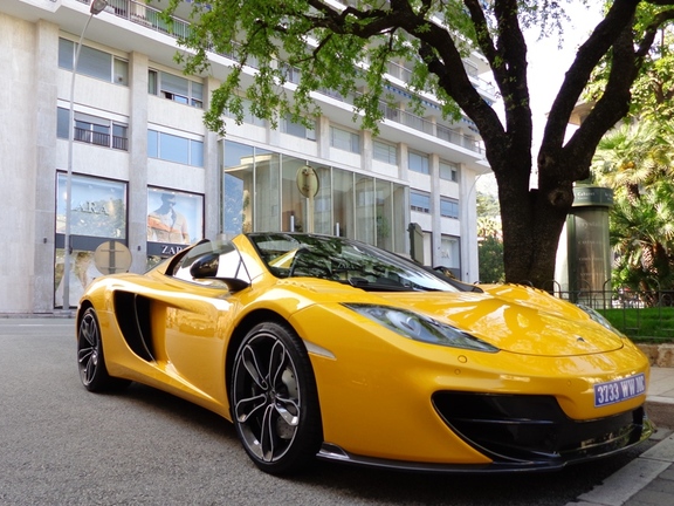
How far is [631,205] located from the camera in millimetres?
15822

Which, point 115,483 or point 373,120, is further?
point 373,120

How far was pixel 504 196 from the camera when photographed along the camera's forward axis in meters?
7.50

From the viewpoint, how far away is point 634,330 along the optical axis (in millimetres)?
6480

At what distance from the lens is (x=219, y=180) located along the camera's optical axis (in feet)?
86.2

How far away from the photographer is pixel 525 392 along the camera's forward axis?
2.29m

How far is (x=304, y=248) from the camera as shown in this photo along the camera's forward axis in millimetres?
3585

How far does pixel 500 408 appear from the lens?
230 cm

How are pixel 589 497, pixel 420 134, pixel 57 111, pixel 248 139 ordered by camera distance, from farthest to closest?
pixel 420 134 → pixel 248 139 → pixel 57 111 → pixel 589 497

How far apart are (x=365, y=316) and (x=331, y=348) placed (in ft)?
0.63

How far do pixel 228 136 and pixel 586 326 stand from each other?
79.0ft

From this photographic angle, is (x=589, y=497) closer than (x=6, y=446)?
Yes

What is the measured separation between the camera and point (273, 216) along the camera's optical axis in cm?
2642

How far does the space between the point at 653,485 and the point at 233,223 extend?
946 inches

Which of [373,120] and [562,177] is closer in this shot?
[562,177]

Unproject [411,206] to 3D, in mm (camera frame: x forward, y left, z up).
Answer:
(38420, -4709, 2930)

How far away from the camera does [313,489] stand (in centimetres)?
257

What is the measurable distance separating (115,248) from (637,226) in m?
14.5

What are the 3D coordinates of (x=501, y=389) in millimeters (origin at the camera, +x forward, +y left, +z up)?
(2279, -618, -513)

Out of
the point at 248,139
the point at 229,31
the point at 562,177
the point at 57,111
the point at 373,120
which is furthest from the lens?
the point at 248,139

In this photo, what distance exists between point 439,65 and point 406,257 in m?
4.91

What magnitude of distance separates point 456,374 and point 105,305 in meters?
3.01

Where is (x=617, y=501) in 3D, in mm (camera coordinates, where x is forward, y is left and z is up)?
(2451, -1135, -1007)
